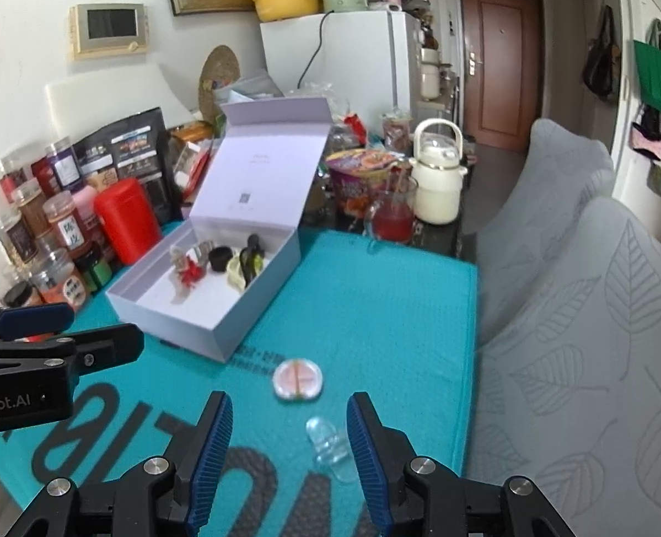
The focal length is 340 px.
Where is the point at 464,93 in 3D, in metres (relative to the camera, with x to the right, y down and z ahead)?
(1.551, -2.004, 3.282)

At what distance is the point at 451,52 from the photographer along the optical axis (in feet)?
9.667

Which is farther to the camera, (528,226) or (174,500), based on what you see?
(528,226)

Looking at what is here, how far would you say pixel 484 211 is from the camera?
7.207 feet

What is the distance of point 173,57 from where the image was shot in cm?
77.1

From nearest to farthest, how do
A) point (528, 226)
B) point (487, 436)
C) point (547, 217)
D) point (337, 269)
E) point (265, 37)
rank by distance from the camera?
point (487, 436) < point (337, 269) < point (547, 217) < point (528, 226) < point (265, 37)

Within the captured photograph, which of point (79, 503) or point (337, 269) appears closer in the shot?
point (79, 503)

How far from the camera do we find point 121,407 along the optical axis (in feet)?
1.100

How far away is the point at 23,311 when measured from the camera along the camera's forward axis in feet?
0.447

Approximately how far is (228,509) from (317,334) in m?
0.238

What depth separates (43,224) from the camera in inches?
17.63

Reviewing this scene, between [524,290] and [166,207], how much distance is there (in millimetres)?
774

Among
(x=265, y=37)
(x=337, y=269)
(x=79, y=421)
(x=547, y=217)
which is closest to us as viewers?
(x=79, y=421)

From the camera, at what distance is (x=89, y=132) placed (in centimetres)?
58.4

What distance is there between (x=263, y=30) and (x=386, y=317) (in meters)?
1.121

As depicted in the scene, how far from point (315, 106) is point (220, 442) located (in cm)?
57.7

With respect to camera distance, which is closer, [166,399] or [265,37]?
[166,399]

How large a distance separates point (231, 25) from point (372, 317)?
1116mm

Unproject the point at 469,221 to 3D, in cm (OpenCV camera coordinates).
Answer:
(91.8, -32.2, 209.2)

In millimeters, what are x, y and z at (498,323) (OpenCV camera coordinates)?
(361, 105, 655)

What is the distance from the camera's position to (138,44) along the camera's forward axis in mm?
637

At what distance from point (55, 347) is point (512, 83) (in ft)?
13.673

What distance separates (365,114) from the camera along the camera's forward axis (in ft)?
3.588
